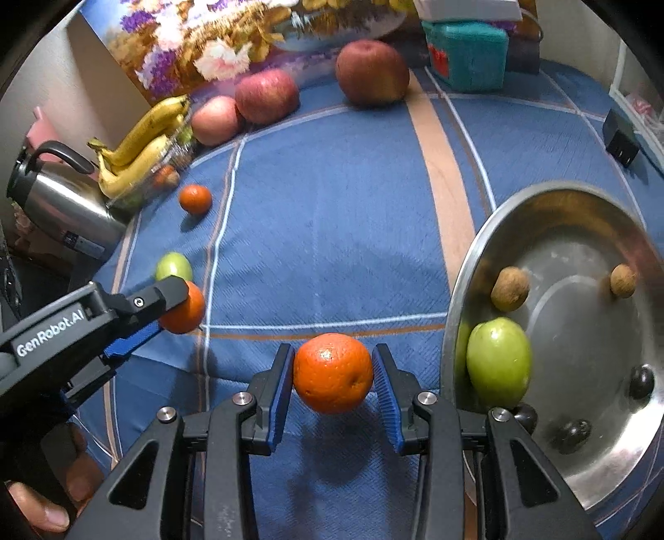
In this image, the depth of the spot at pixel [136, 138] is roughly 23.5 cm.
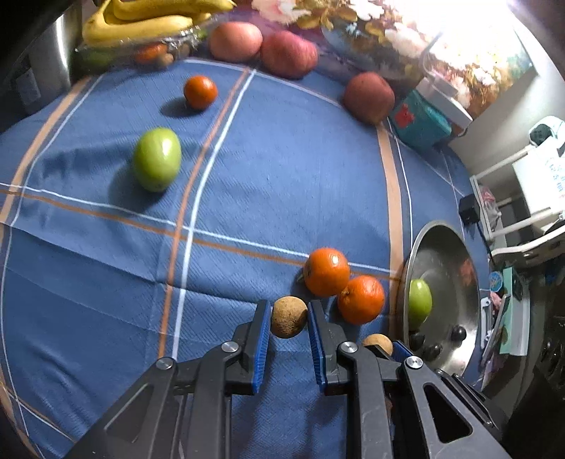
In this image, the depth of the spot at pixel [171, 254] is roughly 13.6 cm.
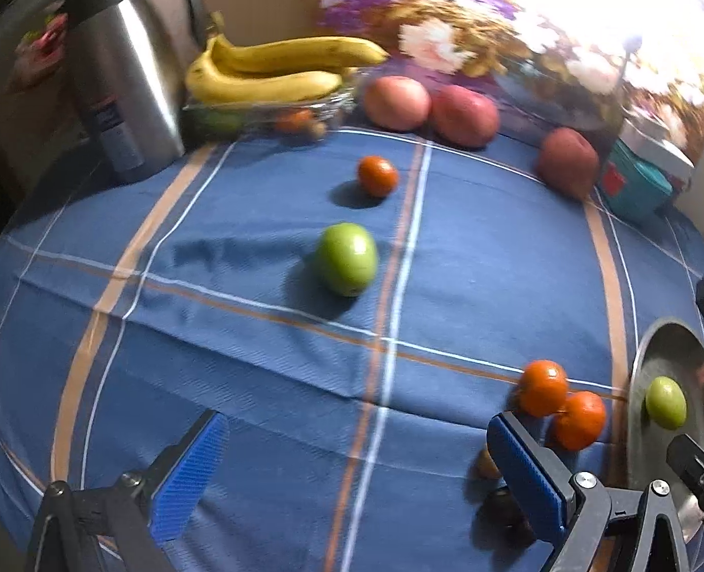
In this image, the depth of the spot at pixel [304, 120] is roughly 28.5 cm.
